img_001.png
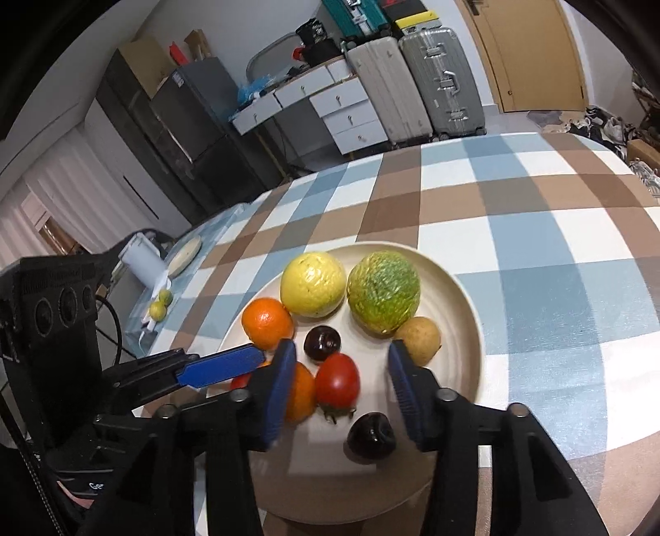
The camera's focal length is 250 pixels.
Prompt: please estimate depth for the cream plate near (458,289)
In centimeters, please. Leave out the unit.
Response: 13.2

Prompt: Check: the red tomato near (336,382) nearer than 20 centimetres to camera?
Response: Yes.

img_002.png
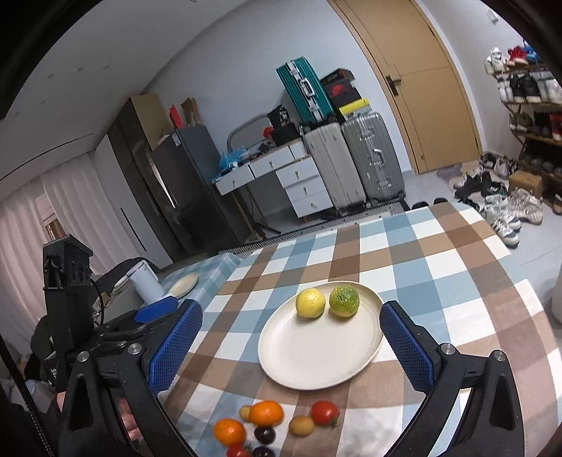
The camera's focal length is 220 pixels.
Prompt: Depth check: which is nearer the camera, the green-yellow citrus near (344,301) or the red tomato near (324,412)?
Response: red tomato

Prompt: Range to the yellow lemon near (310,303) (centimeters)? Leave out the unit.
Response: 32.9

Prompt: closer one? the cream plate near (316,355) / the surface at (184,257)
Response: cream plate near (316,355)

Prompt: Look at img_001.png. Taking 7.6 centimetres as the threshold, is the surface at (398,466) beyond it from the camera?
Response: Yes.

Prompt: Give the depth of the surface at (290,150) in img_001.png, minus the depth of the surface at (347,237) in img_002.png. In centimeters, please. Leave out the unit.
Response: 152.6

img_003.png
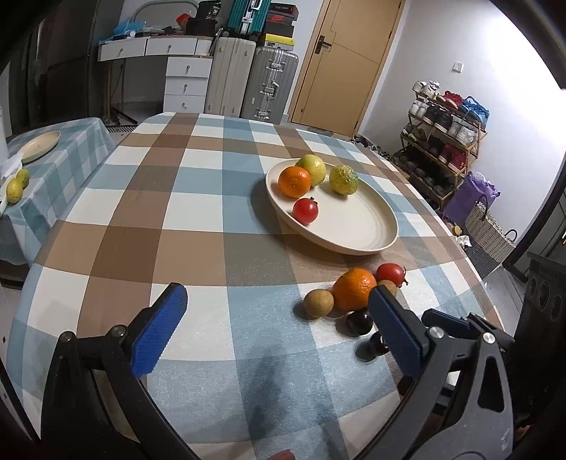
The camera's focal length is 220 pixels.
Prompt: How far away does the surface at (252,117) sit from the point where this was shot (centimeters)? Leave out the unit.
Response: 168.2

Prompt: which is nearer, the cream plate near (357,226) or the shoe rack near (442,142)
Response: cream plate

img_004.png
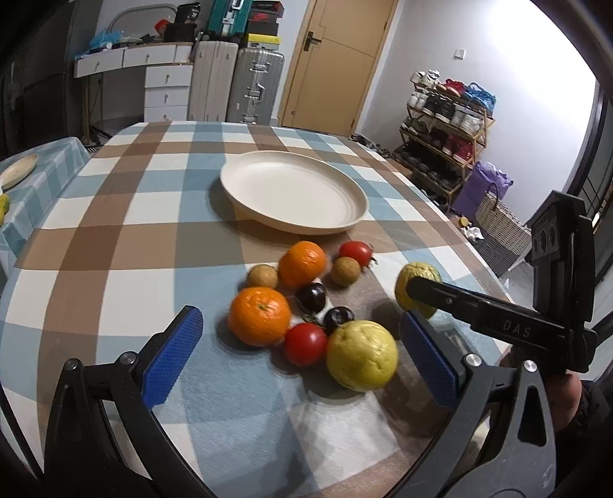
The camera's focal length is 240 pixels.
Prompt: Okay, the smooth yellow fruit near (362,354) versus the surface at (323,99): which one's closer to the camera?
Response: smooth yellow fruit near (362,354)

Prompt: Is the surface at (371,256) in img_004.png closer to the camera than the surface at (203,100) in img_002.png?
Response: Yes.

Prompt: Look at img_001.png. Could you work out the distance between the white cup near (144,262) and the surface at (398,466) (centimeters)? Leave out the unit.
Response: 117.1

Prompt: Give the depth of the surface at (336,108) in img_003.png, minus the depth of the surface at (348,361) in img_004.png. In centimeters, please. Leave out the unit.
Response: 221.6

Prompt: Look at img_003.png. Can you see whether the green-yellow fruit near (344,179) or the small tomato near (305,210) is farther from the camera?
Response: green-yellow fruit

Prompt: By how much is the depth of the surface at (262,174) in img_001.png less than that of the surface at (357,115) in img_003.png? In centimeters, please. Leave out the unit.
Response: 54.3

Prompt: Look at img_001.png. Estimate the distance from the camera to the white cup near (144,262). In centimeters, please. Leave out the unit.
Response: 84.9

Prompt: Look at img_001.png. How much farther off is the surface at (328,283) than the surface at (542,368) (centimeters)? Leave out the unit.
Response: 7.1

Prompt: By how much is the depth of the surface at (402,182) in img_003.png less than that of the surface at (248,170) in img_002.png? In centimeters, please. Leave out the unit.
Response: 136.2

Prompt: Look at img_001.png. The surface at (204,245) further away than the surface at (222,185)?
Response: No.

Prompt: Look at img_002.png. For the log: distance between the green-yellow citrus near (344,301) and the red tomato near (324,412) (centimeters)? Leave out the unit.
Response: 16.1

